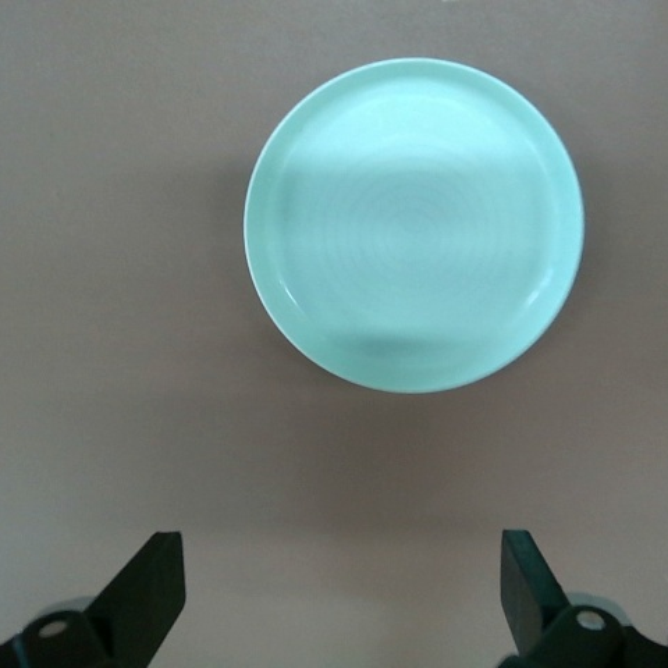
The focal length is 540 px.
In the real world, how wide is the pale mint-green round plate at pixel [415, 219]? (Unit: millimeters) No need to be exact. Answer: 186 millimetres
